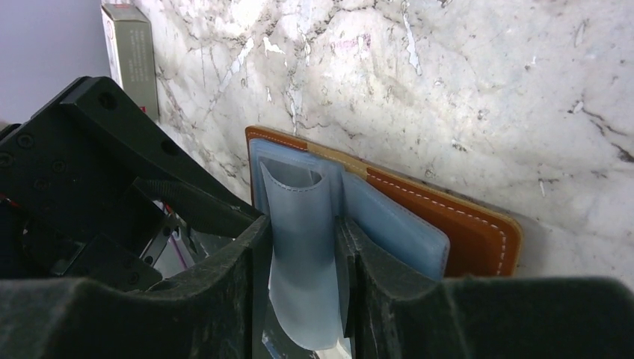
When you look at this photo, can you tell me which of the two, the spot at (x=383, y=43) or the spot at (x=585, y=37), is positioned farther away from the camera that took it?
spot at (x=383, y=43)

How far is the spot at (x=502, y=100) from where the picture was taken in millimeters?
88

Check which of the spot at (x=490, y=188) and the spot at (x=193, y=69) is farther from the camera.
spot at (x=193, y=69)

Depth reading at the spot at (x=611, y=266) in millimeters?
78

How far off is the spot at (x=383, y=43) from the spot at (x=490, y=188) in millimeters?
60

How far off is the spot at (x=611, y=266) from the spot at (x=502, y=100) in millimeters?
49

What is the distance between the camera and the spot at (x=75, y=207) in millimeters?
145

